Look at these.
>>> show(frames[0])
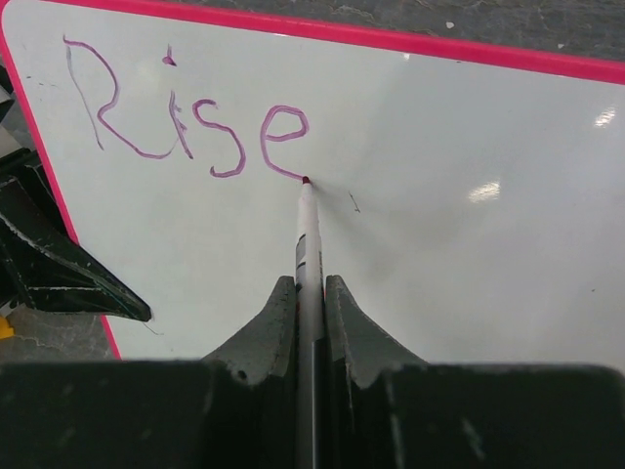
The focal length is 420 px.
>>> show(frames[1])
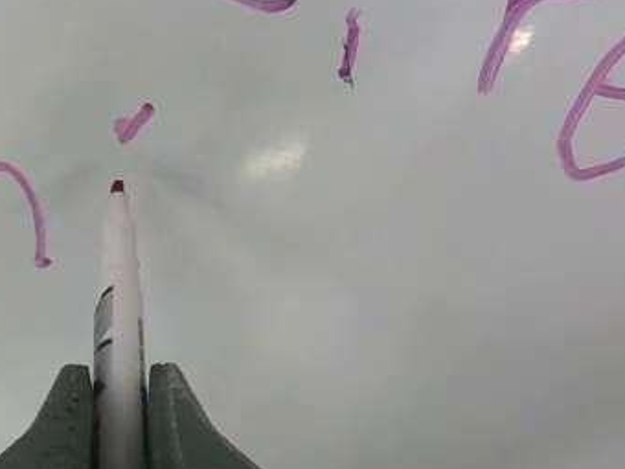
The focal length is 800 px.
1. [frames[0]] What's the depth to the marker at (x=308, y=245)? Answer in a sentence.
That's 153 mm.
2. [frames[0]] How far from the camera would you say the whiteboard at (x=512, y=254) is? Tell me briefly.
Around 168 mm.
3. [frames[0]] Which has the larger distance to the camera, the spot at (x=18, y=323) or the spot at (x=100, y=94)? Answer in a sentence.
The spot at (x=18, y=323) is further.
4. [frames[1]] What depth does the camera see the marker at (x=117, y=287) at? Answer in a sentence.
The marker at (x=117, y=287) sits about 155 mm away.
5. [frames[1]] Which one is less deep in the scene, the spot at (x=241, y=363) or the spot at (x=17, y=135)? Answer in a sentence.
That would be the spot at (x=17, y=135).
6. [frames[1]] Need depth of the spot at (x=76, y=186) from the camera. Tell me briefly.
Maybe 199 mm.
